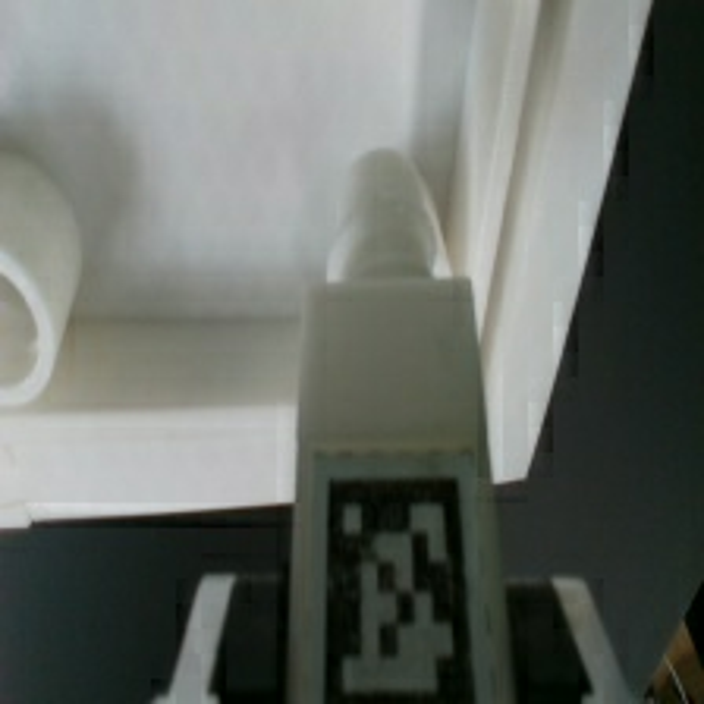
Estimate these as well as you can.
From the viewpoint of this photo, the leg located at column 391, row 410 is seventy-four millimetres away.
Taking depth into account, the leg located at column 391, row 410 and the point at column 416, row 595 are fifteen millimetres apart.
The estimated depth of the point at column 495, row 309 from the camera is one hundred fifty-two millimetres.
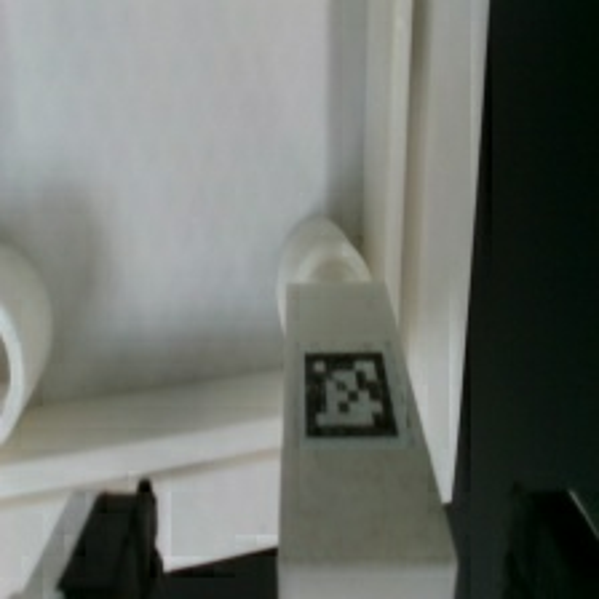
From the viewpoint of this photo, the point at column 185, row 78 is one hundred forty-seven millimetres away.
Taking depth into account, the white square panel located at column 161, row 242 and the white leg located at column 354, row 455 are ninety-six millimetres apart.
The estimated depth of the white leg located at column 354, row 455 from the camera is eighty-seven millimetres.
